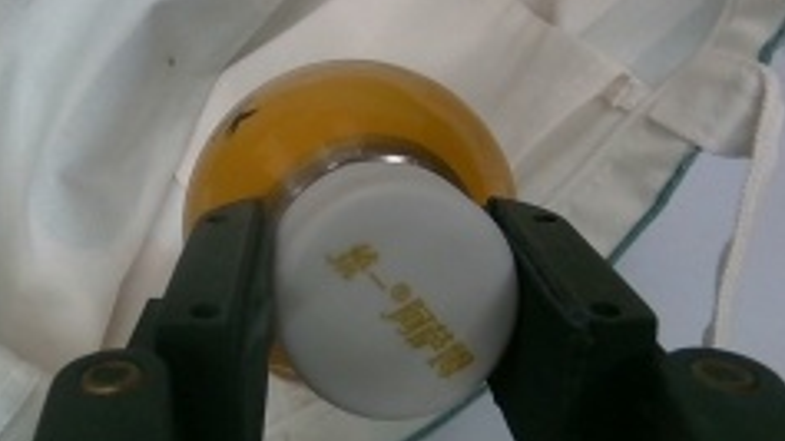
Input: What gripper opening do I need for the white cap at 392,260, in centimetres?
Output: Approximately 3.0 centimeters.
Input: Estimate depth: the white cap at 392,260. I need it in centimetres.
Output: 8.9 centimeters from the camera.
